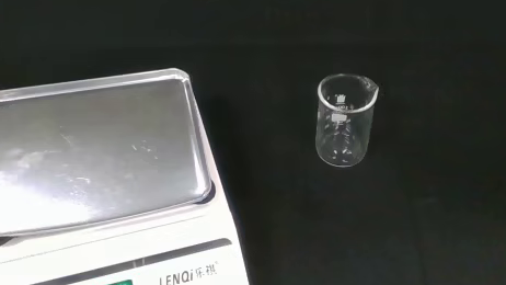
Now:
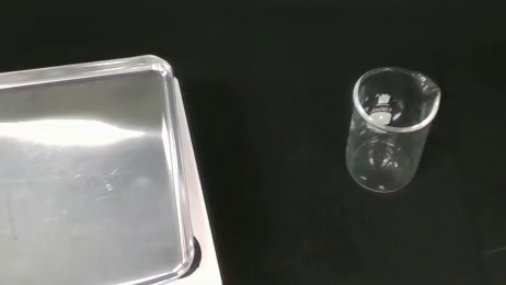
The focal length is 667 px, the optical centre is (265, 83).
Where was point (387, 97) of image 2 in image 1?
[343, 97]
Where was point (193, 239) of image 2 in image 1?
[209, 179]
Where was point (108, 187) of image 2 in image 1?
[149, 151]
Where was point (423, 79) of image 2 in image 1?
[366, 80]
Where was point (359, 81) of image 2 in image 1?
[321, 83]
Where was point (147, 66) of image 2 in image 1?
[171, 75]
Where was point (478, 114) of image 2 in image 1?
[413, 115]
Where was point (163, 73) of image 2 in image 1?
[183, 80]
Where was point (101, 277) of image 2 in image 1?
[148, 203]
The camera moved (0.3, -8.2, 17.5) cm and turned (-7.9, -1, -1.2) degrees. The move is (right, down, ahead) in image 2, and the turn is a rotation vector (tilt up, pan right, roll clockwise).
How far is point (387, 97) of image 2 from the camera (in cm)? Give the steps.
In image 1: (343, 97)
Lens distortion: small
Without the rotation = (343, 97) rotated by (7.9, 1, 1.2) degrees = (356, 6)
Parallax in y = 6 − 97 = -91 px
Pixels from centre = 6 − 83 = -77 px
Depth = (focal length × move down − pixels from centre × move ahead) / parallax = (667 × (-8.2) − (-77) × 17.5) / (-91) = (-5469.4 − (-1347.5)) / (-91) = -4121.9 / (-91) = 45.3 cm
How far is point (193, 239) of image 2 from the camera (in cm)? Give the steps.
In image 1: (209, 179)
Lens distortion: small
Without the rotation = (209, 179) rotated by (7.9, 1, 1.2) degrees = (220, 85)
Parallax in y = 85 − 239 = -154 px
Pixels from centre = 85 − 83 = 2 px
Depth = (focal length × move down − pixels from centre × move ahead) / parallax = (667 × (-8.2) − 2 × 17.5) / (-154) = (-5469.4 − 35) / (-154) = -5504.4 / (-154) = 35.7 cm
